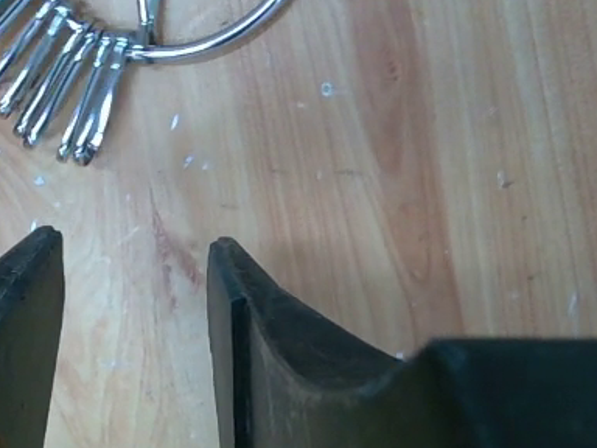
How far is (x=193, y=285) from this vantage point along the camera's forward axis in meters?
0.18

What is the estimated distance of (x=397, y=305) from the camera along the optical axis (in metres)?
0.18

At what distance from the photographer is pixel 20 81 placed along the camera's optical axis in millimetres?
177

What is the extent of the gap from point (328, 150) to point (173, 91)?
4.3cm

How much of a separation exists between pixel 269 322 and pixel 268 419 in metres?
0.03

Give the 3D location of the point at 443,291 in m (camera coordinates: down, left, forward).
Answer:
(0.016, -0.034, 0.174)

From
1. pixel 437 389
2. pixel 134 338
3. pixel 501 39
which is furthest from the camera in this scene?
pixel 134 338

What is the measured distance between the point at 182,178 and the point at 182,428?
0.07 meters

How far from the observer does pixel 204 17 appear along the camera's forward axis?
0.547 ft

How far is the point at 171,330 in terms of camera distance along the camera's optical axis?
187 millimetres

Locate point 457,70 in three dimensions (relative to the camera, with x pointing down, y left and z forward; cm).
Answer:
(-3.6, -3.6, 16.2)

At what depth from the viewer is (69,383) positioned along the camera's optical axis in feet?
0.64

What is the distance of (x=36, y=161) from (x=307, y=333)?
0.402 ft

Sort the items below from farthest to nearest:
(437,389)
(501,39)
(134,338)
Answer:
(134,338)
(501,39)
(437,389)

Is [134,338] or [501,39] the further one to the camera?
[134,338]

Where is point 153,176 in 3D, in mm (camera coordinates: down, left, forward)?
(-13, 40, 178)

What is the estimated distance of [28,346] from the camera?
10.5 centimetres

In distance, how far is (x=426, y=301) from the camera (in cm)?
17.5

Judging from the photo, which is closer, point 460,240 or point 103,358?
point 460,240

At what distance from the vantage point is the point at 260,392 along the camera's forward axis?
0.243ft
